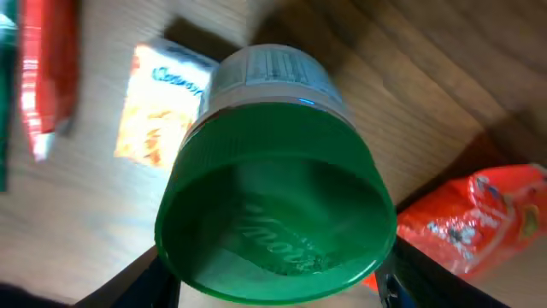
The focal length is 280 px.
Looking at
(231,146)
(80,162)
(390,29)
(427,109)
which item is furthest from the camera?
(80,162)

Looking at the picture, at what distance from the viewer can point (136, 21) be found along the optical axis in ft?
0.51

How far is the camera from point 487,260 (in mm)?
190

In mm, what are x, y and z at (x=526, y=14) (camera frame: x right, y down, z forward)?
(134, -73, 145)

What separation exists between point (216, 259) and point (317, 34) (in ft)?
0.42

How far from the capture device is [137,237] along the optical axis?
256 mm

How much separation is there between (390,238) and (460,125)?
149 mm

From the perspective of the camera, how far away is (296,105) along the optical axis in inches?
3.07

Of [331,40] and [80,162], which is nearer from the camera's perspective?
[331,40]

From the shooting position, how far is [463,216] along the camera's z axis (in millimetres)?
176

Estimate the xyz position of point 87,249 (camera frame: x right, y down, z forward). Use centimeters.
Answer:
(-18.0, 9.5, 27.0)

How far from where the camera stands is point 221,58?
16.5 cm

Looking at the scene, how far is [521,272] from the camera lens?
258 millimetres

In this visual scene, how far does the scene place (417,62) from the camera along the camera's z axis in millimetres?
161

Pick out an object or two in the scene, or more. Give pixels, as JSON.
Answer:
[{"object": "green-lidded jar", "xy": [275, 197]}]

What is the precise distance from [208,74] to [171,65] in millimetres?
19

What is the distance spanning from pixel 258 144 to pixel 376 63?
127mm

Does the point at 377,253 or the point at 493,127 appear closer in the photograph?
the point at 377,253
